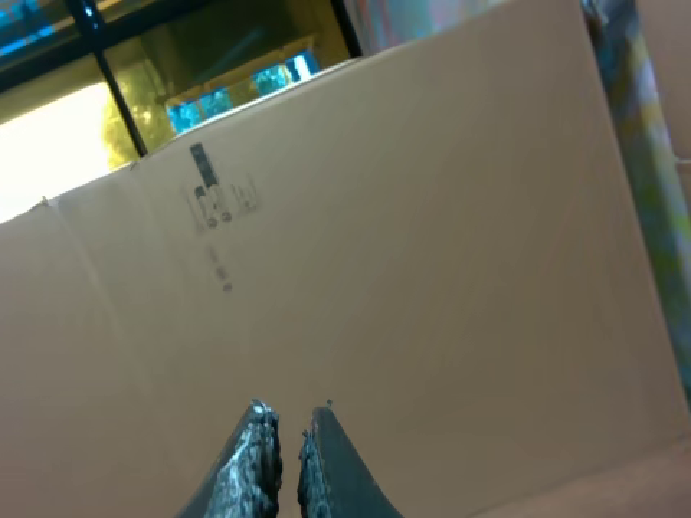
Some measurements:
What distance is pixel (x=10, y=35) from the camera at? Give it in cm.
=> 225.7 cm
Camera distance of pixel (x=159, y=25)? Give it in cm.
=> 237.2 cm
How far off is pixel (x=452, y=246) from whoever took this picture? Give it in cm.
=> 74.4 cm
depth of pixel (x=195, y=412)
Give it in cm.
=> 74.3 cm
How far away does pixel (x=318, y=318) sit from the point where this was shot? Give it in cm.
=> 73.9 cm
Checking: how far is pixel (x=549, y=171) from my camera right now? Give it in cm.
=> 74.2 cm
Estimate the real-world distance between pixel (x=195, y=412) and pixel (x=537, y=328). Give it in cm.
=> 56.9 cm
